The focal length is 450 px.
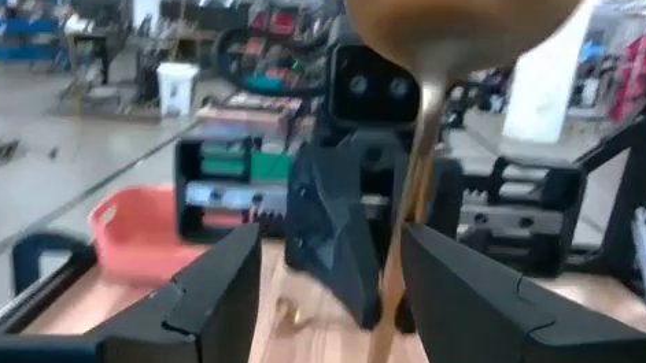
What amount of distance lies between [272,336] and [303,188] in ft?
1.09

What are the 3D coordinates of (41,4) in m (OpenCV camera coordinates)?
(-3.065, -1.925, 4.549)

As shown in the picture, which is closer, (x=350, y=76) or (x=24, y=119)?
(x=350, y=76)

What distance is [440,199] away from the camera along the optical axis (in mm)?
190

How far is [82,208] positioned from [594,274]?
2908mm

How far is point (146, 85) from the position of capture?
5.13 m

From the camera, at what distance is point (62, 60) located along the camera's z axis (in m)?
4.88

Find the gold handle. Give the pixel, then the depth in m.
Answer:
[386,313], 0.133 m

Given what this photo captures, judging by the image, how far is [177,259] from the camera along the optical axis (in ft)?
1.72

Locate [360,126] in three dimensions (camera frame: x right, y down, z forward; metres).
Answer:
(0.018, -0.028, 0.225)

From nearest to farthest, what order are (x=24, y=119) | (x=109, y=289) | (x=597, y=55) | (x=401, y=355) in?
(x=401, y=355)
(x=109, y=289)
(x=24, y=119)
(x=597, y=55)

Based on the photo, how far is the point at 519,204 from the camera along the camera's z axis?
0.694 ft

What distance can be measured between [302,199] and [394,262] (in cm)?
6.7

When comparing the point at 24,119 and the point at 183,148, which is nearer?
the point at 183,148

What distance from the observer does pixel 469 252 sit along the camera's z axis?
0.09 metres

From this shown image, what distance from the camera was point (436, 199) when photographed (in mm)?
189

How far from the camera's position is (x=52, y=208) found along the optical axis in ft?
9.10

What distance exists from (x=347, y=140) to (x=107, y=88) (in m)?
5.63
